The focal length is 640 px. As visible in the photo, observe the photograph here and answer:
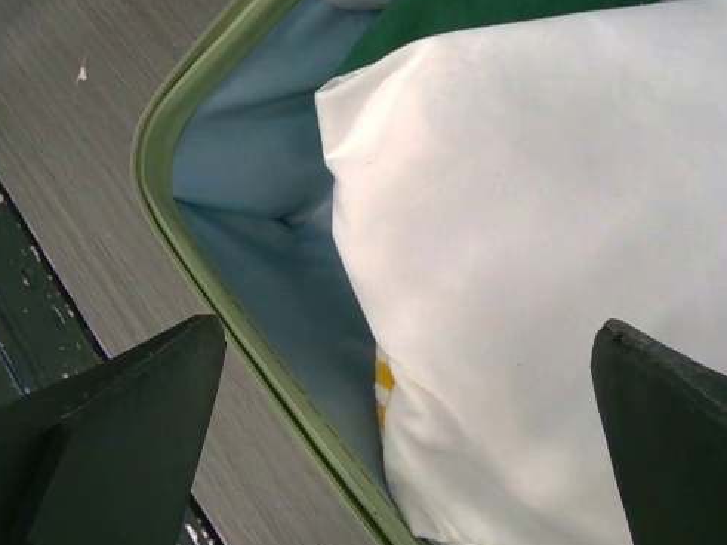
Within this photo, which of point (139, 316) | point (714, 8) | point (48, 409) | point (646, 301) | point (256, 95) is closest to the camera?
point (48, 409)

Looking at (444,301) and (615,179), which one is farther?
(444,301)

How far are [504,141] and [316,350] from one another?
0.134 metres

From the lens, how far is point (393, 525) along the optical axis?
240 millimetres

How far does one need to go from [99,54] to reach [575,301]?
0.413m

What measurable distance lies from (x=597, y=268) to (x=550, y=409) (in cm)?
5.2

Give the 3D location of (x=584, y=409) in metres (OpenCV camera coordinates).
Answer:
(0.076, 0.047, 0.217)

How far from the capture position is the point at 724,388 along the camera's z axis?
0.095 metres

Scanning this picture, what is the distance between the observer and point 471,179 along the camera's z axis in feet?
0.777

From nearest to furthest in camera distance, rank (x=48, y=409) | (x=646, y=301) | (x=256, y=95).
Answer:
(x=48, y=409) → (x=646, y=301) → (x=256, y=95)

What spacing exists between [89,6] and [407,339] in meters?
0.400

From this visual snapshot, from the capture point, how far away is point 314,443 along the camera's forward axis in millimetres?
254

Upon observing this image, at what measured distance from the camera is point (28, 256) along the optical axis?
0.473 metres

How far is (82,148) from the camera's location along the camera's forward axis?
0.473 m

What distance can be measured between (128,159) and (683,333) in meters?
0.383

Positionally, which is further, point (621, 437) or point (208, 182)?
point (208, 182)

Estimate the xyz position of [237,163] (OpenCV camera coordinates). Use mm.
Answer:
(-64, -56, 334)

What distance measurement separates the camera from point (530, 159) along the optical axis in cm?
23.1

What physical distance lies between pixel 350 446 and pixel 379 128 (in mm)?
128

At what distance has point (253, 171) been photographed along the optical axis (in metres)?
0.344

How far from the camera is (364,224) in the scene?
258mm

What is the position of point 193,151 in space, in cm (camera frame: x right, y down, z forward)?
(-8.2, -5.9, 31.8)
